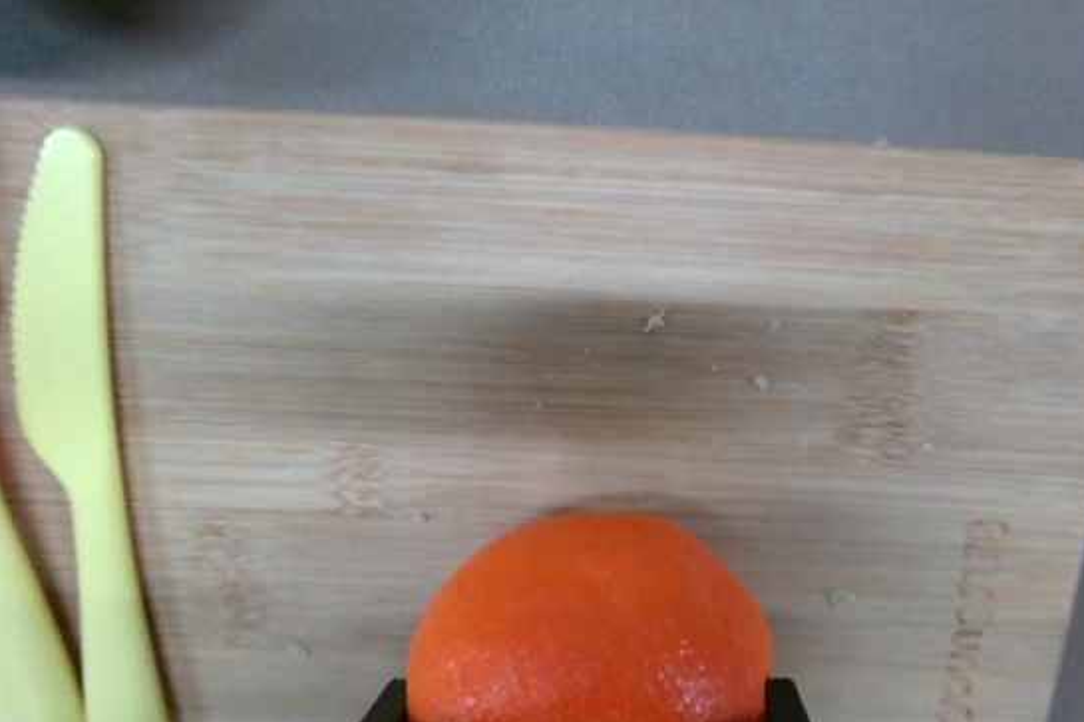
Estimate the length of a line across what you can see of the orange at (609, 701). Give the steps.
Actual span ≈ 6.3 cm
Endpoints: (408, 701), (762, 701)
Apparent span = 762 − 408 = 354 px
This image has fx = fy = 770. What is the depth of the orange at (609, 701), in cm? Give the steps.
Distance = focal length × actual span ÷ apparent span = 770 × 6.3 ÷ 354 = 13.7 cm
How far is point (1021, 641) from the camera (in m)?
0.197
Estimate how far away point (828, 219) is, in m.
0.169
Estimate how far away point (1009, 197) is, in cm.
16.8
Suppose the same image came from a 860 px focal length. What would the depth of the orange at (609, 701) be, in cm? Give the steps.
Distance = focal length × actual span ÷ apparent span = 860 × 6.3 ÷ 354 = 15.3 cm
